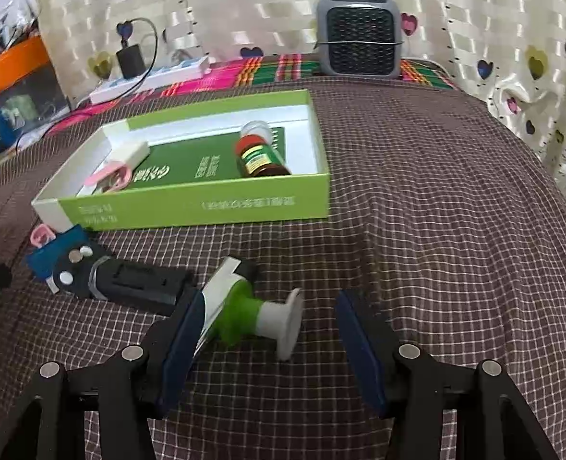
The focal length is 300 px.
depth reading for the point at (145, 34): 18.9 inches
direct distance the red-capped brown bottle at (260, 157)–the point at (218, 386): 5.5 inches
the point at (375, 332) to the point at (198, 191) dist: 5.2 inches
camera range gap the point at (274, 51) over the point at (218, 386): 15.4 inches
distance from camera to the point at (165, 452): 4.0 inches
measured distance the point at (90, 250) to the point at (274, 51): 20.4 inches
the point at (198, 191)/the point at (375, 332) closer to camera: the point at (375, 332)
